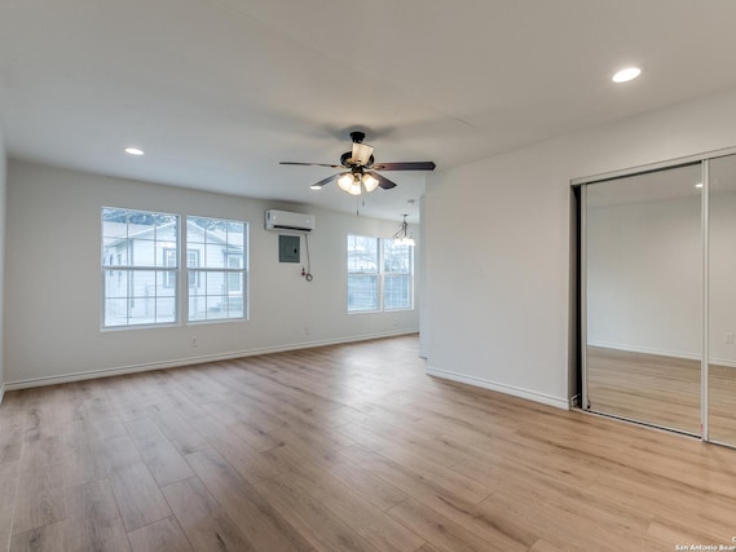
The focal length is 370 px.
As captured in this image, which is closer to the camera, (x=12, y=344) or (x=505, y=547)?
(x=505, y=547)

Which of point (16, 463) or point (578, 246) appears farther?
point (578, 246)

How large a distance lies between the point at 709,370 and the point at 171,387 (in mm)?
5139

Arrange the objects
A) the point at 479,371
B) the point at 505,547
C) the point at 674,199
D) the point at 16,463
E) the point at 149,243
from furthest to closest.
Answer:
the point at 149,243 → the point at 479,371 → the point at 674,199 → the point at 16,463 → the point at 505,547

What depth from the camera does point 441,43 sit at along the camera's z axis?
2.16 metres

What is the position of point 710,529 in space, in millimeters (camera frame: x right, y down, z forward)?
(1666, 1232, 1780)

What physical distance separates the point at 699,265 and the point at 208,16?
3755 mm

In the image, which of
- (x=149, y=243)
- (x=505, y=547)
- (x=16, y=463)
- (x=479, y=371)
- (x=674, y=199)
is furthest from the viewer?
(x=149, y=243)

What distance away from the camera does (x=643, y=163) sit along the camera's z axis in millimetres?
3009

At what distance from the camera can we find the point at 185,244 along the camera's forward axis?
18.0ft

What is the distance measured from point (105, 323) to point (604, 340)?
19.2 feet

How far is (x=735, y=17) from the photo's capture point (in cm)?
191

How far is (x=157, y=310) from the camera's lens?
5.27 metres

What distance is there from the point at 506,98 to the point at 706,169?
1593mm

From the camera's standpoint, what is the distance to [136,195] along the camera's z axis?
198 inches

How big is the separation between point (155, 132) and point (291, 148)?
1232mm

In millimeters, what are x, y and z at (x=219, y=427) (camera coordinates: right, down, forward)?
(-1246, 1269, 3121)

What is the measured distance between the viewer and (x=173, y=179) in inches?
196

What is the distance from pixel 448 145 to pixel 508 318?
74.7 inches

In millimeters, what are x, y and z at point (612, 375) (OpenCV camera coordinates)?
(2389, 974, 3591)

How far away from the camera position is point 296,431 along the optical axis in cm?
302

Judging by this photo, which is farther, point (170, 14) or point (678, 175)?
point (678, 175)

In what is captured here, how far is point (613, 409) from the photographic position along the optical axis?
3.30 meters
